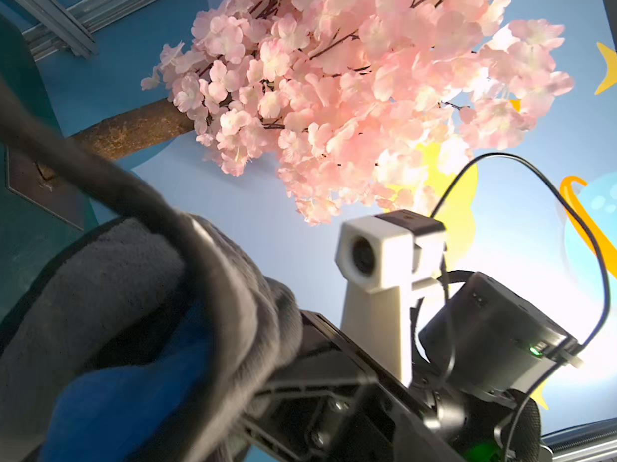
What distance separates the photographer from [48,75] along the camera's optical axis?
498 millimetres

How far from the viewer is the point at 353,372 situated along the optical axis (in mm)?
184

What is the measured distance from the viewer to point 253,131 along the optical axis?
412mm

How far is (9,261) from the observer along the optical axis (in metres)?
0.304

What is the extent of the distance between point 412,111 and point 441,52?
2.49 inches

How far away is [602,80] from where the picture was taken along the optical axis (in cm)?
66.0

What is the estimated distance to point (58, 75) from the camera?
502 millimetres

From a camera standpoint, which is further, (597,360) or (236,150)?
(597,360)

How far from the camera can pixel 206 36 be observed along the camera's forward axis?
14.20 inches

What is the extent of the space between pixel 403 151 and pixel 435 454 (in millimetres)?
367

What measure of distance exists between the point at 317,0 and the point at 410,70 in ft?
0.391

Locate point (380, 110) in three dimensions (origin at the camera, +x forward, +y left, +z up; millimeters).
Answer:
(411, -76, 129)

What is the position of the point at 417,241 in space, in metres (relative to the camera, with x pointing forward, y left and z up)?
(0.183, -0.052, -0.005)

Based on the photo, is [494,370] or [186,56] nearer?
[494,370]

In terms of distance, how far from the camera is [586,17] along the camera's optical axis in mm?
644

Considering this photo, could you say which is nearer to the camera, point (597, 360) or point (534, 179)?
point (534, 179)

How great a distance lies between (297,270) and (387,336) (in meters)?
0.429

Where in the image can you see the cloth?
(97, 311)
